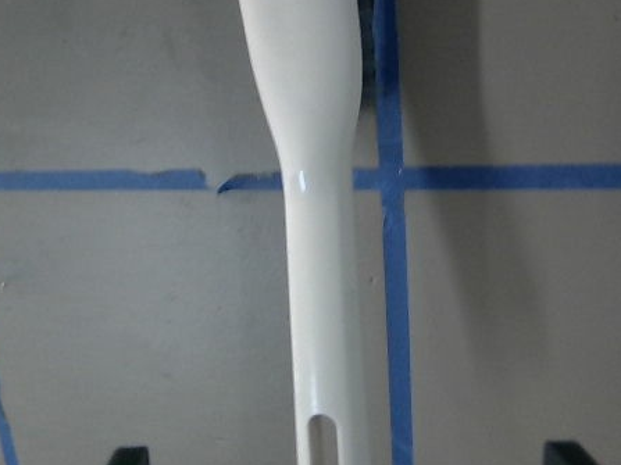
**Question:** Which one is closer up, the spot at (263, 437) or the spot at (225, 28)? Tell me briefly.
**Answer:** Looks like the spot at (225, 28).

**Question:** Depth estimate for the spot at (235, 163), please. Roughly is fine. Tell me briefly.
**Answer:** 11in or so.

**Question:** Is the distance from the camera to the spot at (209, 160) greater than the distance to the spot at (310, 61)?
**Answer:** Yes.

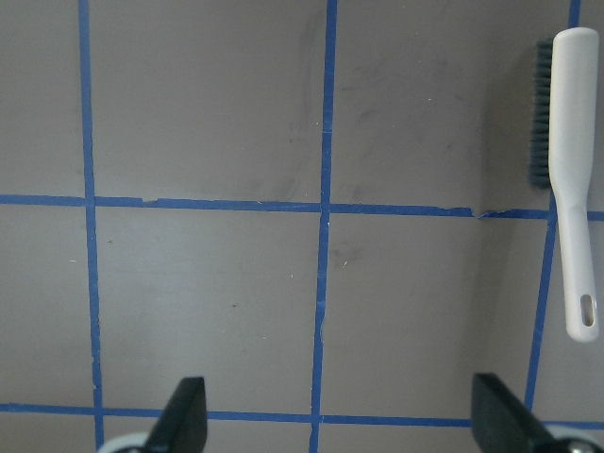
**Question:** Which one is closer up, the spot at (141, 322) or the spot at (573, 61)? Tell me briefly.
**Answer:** Looks like the spot at (573, 61).

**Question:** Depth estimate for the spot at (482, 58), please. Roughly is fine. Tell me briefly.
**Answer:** 17in or so.

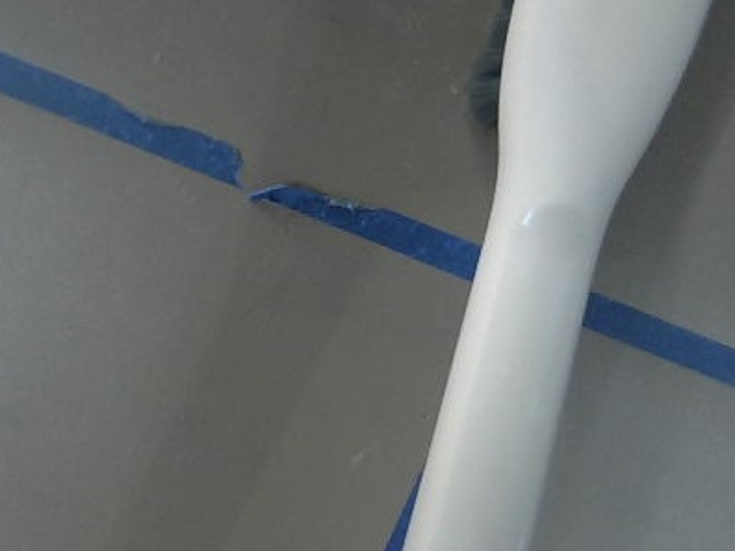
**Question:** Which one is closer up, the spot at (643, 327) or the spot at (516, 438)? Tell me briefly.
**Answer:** Looks like the spot at (516, 438).

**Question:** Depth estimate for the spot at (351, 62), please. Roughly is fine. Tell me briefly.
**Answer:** 9in or so.

